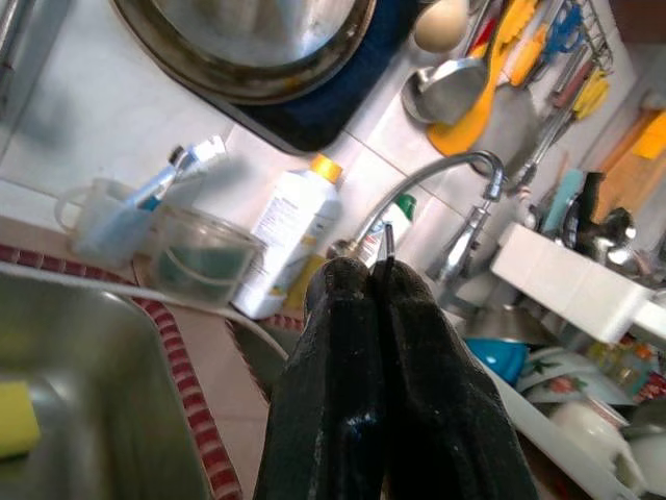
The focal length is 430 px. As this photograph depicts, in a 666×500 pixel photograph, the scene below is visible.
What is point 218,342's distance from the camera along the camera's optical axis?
0.452 meters

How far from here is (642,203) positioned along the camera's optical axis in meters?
1.069

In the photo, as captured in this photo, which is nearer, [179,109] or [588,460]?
[179,109]

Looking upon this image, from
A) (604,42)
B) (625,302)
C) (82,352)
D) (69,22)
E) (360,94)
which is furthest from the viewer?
(604,42)

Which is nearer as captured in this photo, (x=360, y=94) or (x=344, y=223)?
(x=360, y=94)

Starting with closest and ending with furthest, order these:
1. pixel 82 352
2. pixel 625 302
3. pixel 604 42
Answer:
pixel 82 352 → pixel 625 302 → pixel 604 42

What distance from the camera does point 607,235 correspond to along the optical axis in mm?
630

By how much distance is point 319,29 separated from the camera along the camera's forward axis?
0.421 m

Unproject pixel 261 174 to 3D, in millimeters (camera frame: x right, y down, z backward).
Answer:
(-103, -102, -572)

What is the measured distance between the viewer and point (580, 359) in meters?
0.740

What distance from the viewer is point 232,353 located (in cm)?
44.7

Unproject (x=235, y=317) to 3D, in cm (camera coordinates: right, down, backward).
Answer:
(-12.5, 8.4, -51.4)

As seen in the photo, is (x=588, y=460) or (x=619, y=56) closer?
(x=588, y=460)

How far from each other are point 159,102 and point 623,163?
1023mm

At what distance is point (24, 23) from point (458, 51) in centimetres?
51.2

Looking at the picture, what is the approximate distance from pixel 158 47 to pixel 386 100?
1.102 feet

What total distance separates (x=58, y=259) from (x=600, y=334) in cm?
71.2

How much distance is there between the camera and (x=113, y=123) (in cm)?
44.9

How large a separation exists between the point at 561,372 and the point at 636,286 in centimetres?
20.7

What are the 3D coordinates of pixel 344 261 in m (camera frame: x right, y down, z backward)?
(0.002, 0.003, -0.096)

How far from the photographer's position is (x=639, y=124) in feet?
3.274

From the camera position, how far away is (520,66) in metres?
0.702

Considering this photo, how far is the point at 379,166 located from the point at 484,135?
0.218 metres
